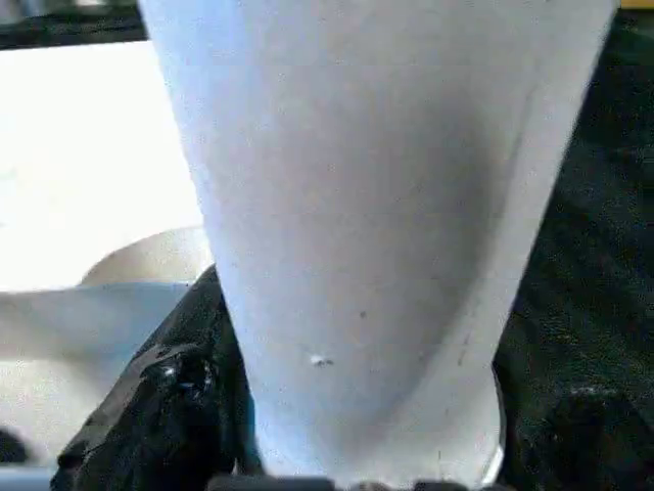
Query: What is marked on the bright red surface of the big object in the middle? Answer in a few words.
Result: It's white, not red, with small specks.
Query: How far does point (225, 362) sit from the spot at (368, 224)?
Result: Straight line: 4 cm.
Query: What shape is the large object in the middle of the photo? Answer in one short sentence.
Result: It is a tapered shape that is wider at the top and narrower at the bottom.
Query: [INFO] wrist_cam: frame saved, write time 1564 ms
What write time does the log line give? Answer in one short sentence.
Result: The write time is 1564 ms.
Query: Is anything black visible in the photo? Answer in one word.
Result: Yes
